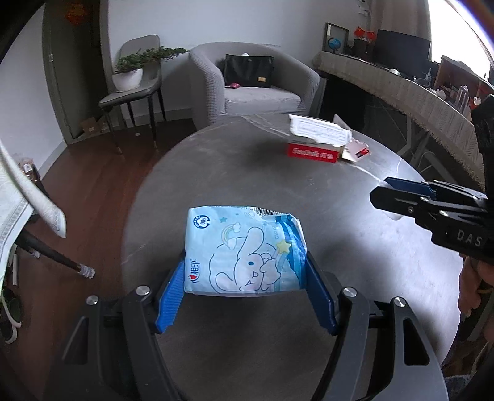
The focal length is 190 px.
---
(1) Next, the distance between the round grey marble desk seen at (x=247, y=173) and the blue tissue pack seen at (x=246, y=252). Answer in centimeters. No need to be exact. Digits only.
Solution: 13
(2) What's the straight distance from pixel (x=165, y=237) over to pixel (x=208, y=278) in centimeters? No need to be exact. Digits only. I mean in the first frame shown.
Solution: 8
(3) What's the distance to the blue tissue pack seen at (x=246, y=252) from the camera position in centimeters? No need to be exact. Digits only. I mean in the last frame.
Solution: 11
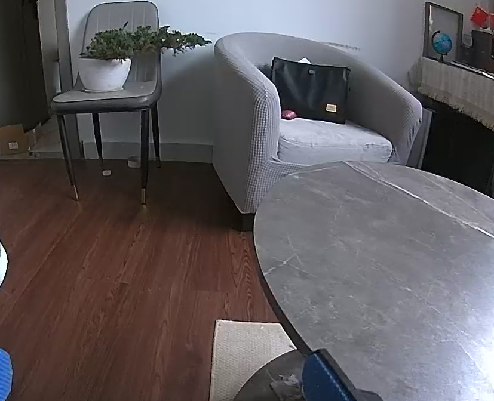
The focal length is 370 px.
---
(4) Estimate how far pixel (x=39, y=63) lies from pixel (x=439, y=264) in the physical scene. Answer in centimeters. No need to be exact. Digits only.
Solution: 281
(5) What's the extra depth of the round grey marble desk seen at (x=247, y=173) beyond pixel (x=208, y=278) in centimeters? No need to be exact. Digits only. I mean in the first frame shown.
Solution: 12
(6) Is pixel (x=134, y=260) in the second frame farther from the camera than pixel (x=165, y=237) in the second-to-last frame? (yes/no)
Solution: Yes.
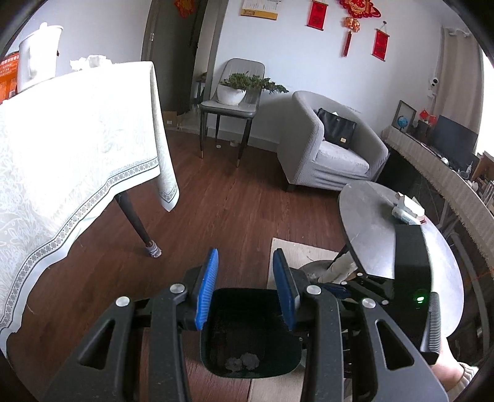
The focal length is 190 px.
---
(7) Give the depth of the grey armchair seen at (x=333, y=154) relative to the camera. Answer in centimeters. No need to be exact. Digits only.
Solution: 105
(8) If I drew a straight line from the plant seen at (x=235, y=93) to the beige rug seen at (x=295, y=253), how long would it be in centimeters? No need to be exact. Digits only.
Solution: 113
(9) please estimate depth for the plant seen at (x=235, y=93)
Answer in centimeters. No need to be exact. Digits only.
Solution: 119
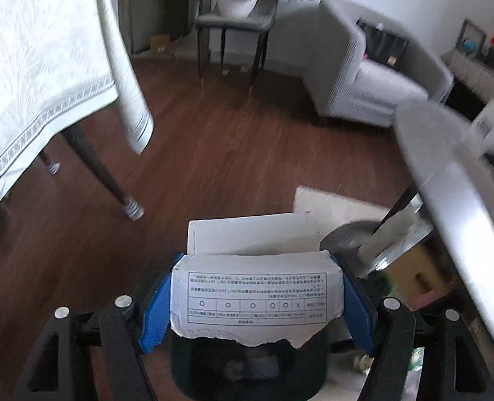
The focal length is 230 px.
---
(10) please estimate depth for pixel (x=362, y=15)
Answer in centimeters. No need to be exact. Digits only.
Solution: 89
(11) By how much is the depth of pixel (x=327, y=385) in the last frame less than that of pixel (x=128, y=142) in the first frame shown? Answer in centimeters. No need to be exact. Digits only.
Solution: 81
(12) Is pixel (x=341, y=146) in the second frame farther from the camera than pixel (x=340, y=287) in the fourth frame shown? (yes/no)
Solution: Yes.
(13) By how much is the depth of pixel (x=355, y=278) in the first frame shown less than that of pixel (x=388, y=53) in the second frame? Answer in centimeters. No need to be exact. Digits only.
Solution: 149
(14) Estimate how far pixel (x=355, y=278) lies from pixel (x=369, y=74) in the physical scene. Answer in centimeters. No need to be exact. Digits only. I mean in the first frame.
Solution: 118
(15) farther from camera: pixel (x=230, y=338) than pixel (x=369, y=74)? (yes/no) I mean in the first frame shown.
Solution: No.
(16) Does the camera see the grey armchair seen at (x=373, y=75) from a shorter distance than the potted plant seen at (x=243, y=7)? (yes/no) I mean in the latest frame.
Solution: Yes.
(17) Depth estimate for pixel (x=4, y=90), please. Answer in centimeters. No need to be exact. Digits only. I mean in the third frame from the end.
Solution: 200
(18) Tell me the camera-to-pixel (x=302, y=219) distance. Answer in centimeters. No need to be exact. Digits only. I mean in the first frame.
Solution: 18
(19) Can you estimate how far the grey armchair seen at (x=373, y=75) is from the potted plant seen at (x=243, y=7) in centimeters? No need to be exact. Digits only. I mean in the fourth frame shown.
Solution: 77
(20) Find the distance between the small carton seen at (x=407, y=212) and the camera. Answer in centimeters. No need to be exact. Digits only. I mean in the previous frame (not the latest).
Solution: 32
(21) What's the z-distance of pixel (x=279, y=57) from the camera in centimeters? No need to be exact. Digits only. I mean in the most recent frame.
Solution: 140
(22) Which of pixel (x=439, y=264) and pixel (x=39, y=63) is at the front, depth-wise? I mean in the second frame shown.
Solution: pixel (x=439, y=264)
